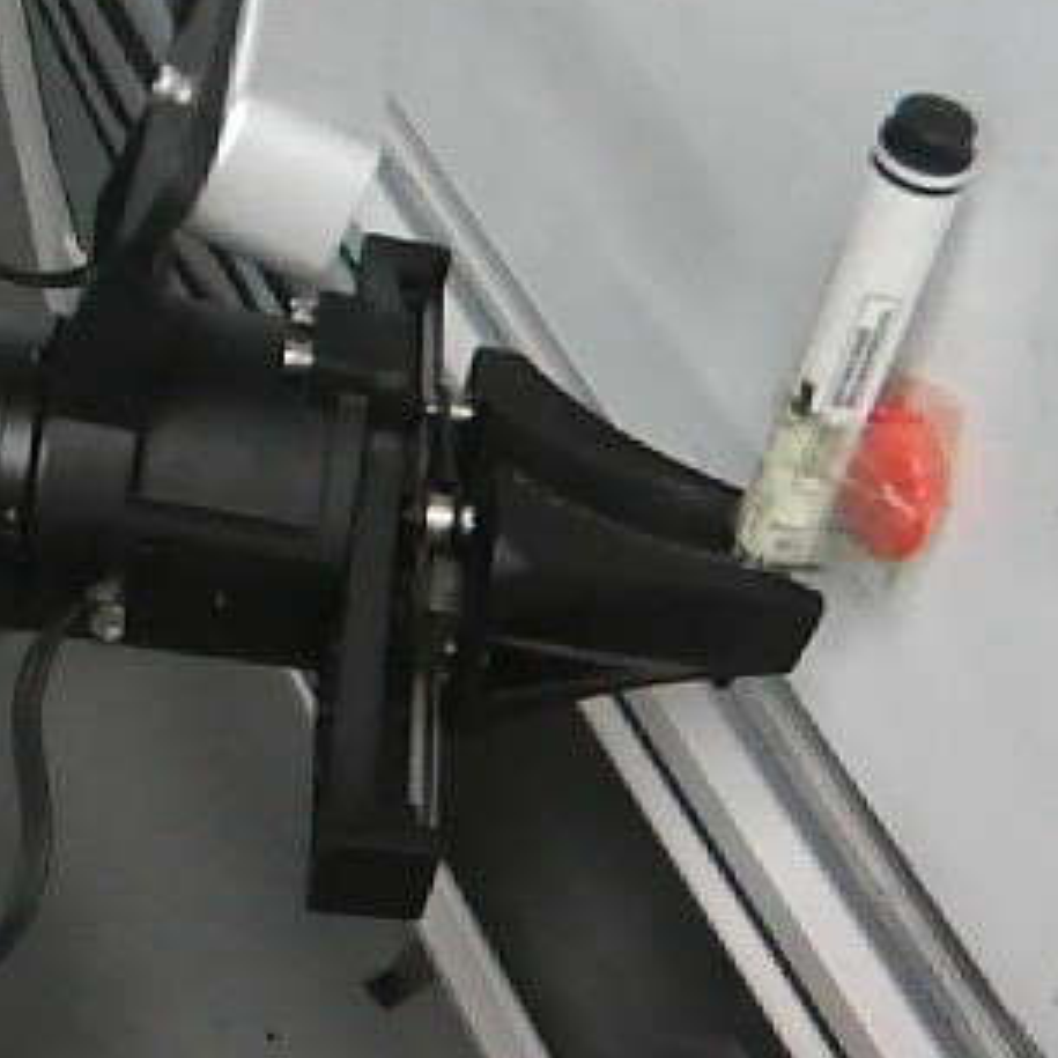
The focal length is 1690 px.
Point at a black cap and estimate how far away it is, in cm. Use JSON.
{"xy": [924, 133], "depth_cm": 25.1}
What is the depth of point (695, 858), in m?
0.477
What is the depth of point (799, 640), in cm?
31.7
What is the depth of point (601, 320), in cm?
40.8
